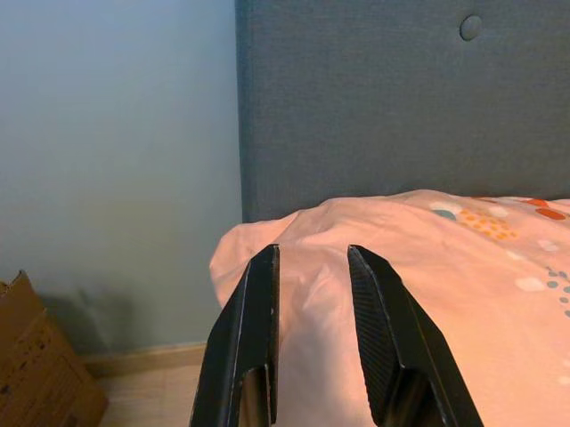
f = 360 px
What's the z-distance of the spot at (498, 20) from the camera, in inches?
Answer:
about 14.1 inches
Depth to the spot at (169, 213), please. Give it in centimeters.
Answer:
about 55.8 centimeters
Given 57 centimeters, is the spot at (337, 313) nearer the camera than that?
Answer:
yes
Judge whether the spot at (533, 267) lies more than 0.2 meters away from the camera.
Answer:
yes
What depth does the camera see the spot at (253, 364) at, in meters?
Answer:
about 0.067 meters
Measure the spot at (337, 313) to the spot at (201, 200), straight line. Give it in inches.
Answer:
about 12.2 inches
